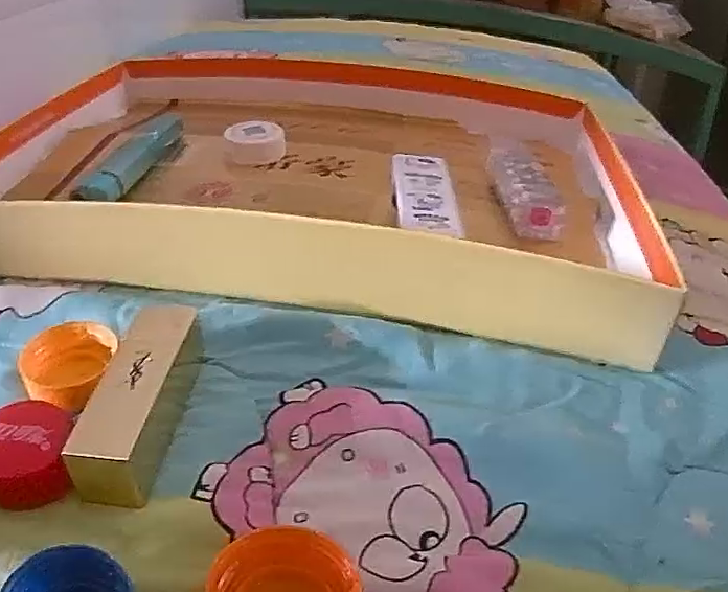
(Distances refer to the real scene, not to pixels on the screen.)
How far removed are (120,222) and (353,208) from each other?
0.103 m

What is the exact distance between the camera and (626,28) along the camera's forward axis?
3.277 ft

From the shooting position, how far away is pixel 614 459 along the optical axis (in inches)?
6.66

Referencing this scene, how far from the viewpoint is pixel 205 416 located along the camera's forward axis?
16.9cm

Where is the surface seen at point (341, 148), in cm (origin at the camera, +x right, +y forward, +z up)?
(-1.0, 32.9, 7.7)

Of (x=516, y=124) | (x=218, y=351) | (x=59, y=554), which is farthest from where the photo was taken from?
(x=516, y=124)

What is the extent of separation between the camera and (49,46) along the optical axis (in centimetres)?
47.5

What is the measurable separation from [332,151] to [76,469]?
0.225 metres

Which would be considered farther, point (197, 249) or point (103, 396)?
point (197, 249)

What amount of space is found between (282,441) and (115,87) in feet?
1.065

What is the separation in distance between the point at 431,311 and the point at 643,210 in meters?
0.106

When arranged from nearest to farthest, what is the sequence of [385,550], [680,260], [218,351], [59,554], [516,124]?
[59,554] < [385,550] < [218,351] < [680,260] < [516,124]

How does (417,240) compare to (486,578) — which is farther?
(417,240)

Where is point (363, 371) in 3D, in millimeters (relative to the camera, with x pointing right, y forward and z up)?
(0, 188, -22)

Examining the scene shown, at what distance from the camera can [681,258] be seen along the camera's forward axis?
28.6 centimetres

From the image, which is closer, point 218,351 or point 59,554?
point 59,554

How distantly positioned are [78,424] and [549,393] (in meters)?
0.134

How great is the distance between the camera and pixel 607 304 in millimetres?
195

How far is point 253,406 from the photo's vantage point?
0.174 meters

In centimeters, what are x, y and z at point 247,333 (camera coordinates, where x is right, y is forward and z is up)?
(-3.6, 19.9, -1.1)

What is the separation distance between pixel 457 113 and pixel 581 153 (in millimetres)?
79

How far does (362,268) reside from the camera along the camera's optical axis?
0.668 feet

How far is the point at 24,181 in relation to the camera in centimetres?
29.9
